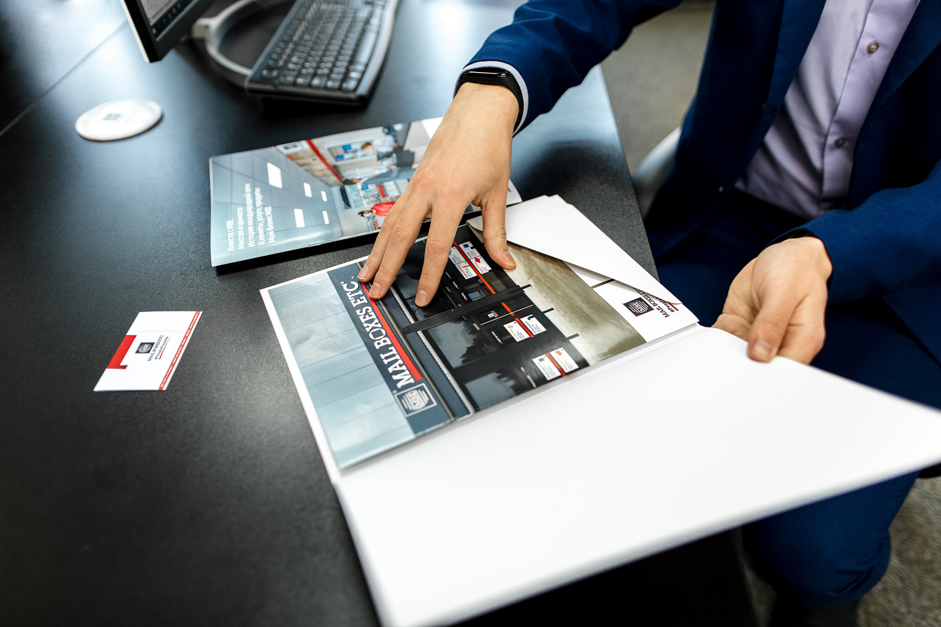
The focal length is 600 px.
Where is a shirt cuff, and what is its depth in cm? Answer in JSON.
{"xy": [515, 77], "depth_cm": 53.5}
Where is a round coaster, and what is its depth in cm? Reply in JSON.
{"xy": [118, 119], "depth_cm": 65.4}
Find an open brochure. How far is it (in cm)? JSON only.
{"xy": [454, 336], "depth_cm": 41.7}
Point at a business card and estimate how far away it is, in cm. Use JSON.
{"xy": [149, 351], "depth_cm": 43.0}
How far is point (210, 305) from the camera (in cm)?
46.2
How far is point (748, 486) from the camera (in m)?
0.334
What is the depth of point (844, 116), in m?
0.607
